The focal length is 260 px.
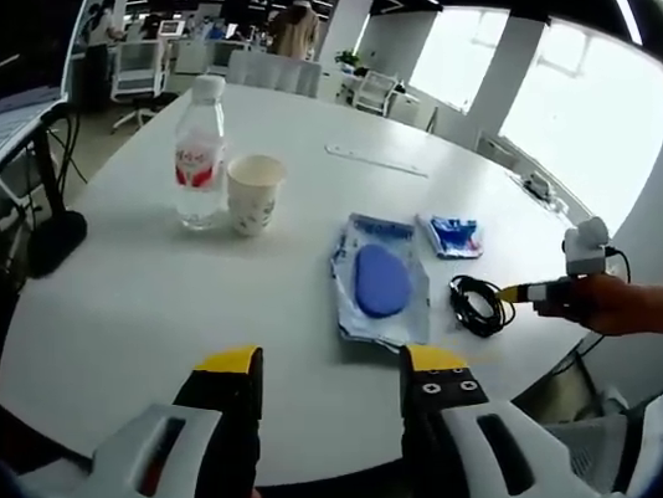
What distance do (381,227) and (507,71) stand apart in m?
3.279

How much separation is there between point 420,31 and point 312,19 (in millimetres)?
2839

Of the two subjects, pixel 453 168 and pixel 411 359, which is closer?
pixel 411 359

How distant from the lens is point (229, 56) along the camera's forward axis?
1928mm

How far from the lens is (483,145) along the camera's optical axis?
2.143m

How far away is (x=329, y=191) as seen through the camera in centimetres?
43.3

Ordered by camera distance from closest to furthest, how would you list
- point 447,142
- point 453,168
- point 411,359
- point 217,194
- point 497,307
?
1. point 411,359
2. point 217,194
3. point 497,307
4. point 453,168
5. point 447,142

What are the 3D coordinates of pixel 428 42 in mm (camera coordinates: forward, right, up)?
(3253, 1691, 3516)

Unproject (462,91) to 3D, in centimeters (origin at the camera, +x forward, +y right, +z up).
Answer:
(280.4, 181.1, 214.0)

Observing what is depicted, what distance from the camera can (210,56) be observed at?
193.5 cm

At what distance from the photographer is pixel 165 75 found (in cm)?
171.6

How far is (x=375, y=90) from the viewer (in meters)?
2.919

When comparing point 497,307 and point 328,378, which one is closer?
point 328,378

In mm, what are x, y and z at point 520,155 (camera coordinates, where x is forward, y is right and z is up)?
(2089, 1981, 940)

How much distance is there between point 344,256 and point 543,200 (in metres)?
1.673

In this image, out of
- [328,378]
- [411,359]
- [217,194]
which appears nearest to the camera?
[411,359]

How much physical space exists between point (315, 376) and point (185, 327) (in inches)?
4.76

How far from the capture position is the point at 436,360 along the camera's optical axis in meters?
0.092

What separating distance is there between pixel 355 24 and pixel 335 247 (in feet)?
19.575

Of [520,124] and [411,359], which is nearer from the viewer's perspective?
[411,359]

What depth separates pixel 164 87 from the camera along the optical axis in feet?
5.863

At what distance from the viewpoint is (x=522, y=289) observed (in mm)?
290

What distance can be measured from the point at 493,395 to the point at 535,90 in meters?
3.119
